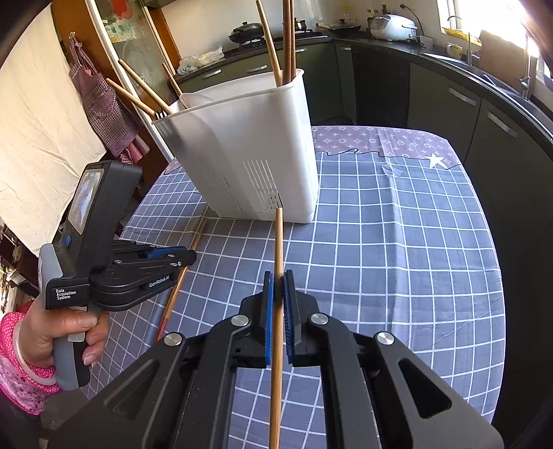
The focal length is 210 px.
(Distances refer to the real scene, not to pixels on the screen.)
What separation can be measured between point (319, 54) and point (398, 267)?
5.635 ft

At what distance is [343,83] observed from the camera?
136.2 centimetres

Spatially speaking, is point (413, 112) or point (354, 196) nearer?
point (354, 196)

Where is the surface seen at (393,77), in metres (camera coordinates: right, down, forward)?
(0.592, -0.752, 0.742)

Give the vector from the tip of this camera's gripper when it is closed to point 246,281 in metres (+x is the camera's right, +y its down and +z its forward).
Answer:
(-0.031, 0.021, 0.094)

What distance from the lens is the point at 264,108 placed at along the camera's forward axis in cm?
13.3

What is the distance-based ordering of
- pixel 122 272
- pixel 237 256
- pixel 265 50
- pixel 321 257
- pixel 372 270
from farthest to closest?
pixel 265 50
pixel 237 256
pixel 321 257
pixel 372 270
pixel 122 272

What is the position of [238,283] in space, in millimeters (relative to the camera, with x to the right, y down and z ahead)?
(-40, 60, 224)

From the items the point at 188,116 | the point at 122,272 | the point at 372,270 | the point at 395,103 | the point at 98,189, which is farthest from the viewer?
the point at 395,103

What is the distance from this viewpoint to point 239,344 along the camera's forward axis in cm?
7.2

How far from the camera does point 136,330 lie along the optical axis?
0.21 metres

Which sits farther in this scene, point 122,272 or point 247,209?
point 247,209

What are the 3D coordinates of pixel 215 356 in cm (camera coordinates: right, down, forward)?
(-2.0, 4.3, 6.0)

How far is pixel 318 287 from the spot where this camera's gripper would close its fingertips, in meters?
0.08

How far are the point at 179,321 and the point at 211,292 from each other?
0.06 metres

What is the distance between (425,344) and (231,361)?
18.0cm

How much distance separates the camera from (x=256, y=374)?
6.39 inches

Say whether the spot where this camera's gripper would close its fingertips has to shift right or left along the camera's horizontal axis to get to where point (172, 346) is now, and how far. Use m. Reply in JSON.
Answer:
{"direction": "left", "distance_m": 0.039}

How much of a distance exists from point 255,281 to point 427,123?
0.97 m

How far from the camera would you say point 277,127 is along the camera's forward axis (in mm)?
146

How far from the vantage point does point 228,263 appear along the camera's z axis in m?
0.24

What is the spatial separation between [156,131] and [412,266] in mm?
1312

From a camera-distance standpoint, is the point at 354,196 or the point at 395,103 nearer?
the point at 354,196

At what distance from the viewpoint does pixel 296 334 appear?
76 millimetres

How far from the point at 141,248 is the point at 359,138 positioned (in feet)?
1.21

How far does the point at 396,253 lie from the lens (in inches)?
7.70

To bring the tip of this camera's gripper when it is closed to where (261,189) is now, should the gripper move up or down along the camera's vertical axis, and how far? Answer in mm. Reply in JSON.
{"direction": "up", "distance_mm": 75}
